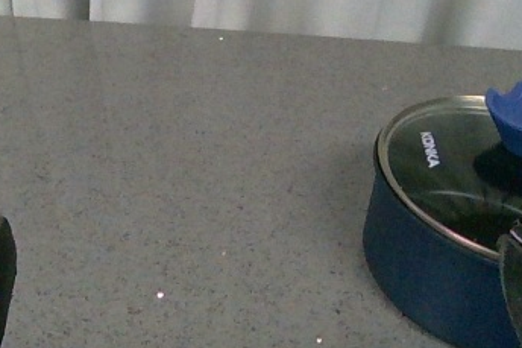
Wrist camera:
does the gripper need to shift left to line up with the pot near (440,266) nope
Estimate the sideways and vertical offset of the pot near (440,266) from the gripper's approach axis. right by 130 mm / down by 175 mm
